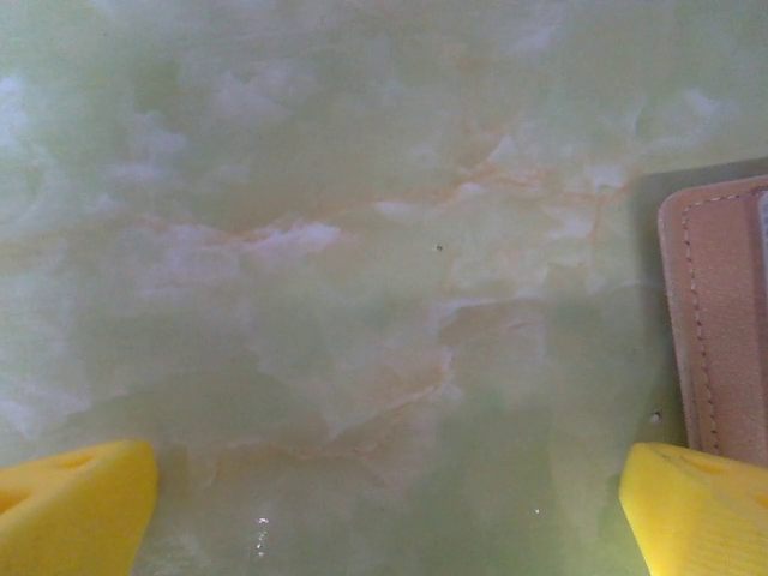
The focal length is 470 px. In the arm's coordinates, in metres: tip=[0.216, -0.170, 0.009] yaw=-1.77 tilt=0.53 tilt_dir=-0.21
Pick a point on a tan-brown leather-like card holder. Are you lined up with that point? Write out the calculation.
Tan-brown leather-like card holder: at (711, 233)
Where the gripper would land: (389, 435)
Gap right in the picture ≈ 0.059 m
Gap up in the picture ≈ 0.041 m
Picture right, in the arm's axes = (cos(yaw), sin(yaw)) = (cos(-1.77), sin(-1.77)) = (-0.198, -0.980)
Picture up, in the arm's axes = (-sin(yaw), cos(yaw)) = (0.980, -0.198)
Move = gap right × picture right + gap up × picture up = 0.059 × (-0.198, -0.980) + 0.041 × (0.980, -0.198) = (0.028, -0.066) m
Target = tip + move = (0.216, -0.170) + (0.028, -0.066) = (0.244, -0.236) m
Distance to move = √(0.028² + (-0.066)²) = 0.072 m
Lined up (within 0.02 m)? 0.072 ≥ 0.02, so no
